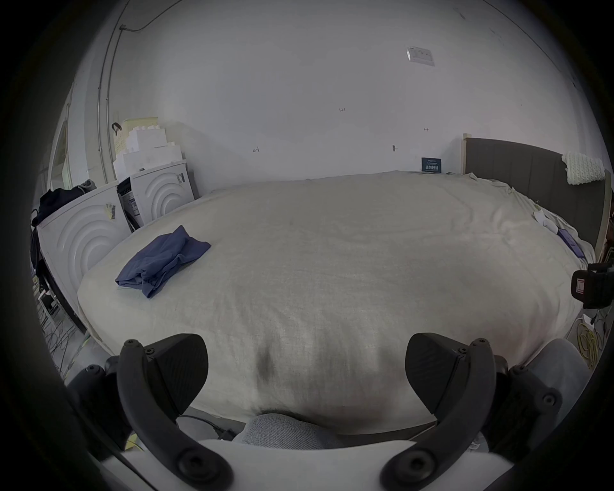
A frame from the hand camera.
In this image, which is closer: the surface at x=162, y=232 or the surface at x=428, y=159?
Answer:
the surface at x=162, y=232
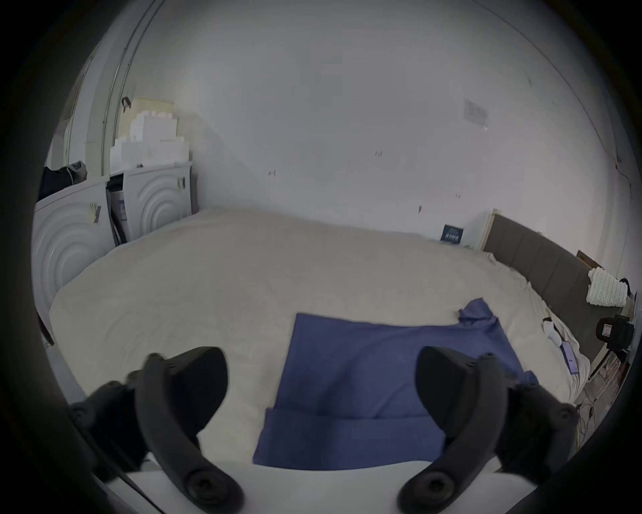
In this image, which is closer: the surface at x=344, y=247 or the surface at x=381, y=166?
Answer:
the surface at x=344, y=247
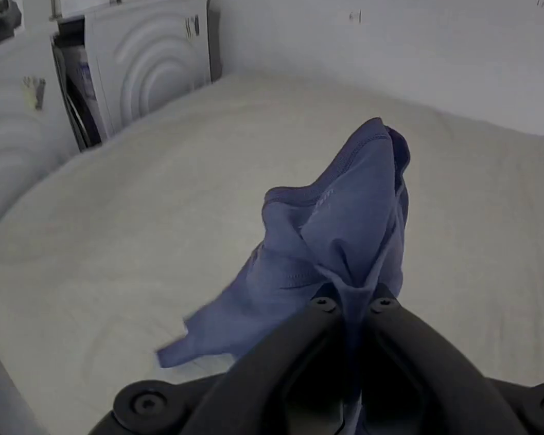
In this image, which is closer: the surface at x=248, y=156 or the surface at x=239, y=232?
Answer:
the surface at x=239, y=232
